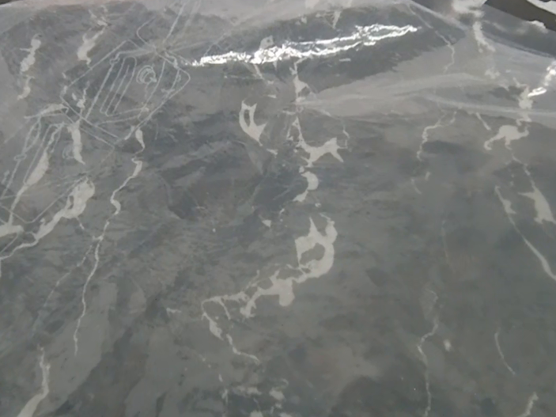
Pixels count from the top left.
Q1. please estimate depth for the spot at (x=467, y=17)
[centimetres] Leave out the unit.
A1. 30.2

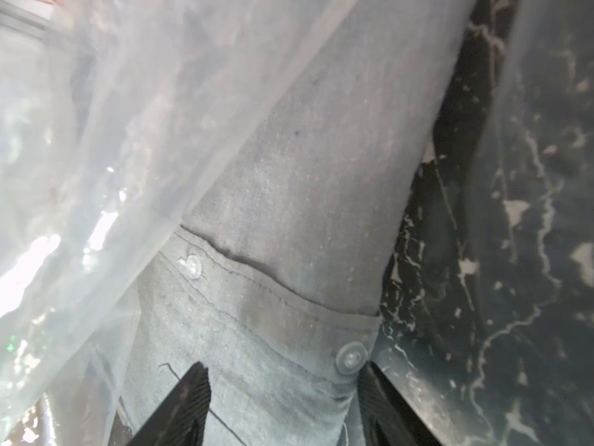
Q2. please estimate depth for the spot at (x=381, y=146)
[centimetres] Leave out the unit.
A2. 9.3

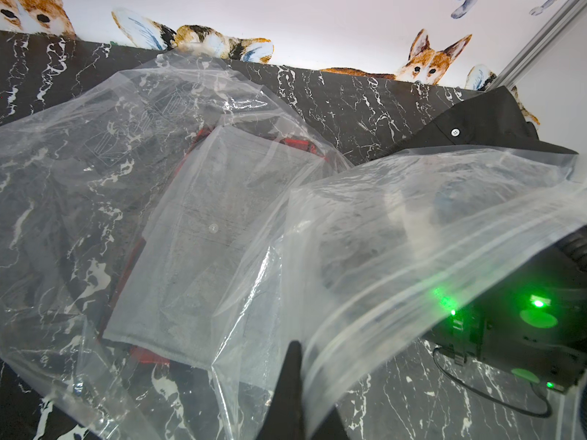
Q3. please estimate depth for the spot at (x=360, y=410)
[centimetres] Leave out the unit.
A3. 28.4

